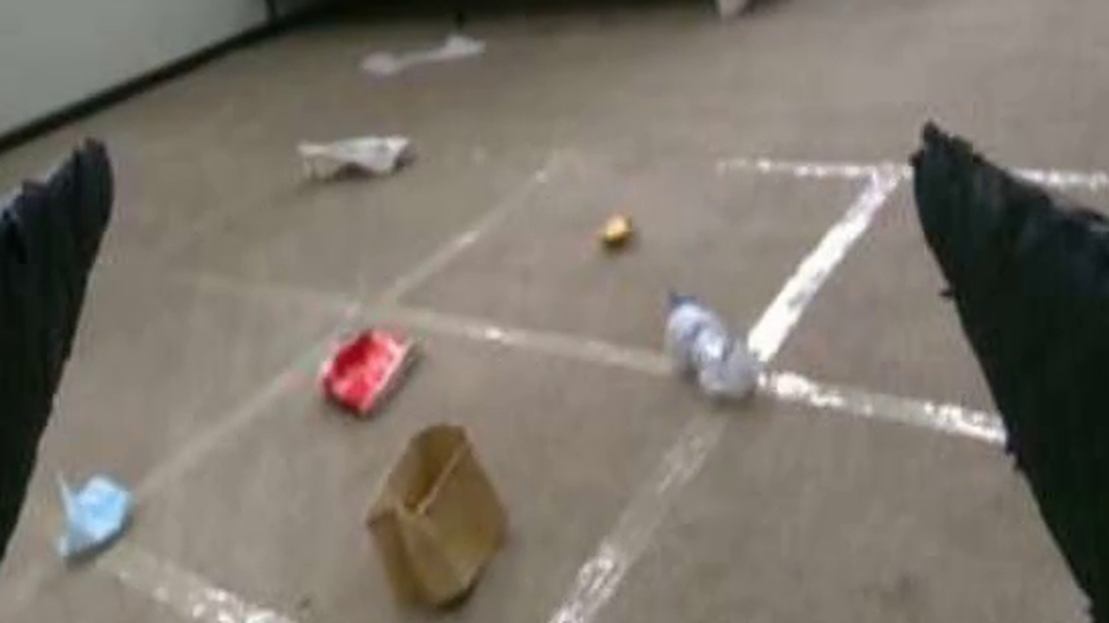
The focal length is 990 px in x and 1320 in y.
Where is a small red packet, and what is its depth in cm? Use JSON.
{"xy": [366, 368], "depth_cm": 133.1}
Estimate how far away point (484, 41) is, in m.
3.029
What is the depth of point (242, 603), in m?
1.018
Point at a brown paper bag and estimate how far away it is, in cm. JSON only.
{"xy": [433, 514], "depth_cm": 96.9}
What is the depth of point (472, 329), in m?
1.433
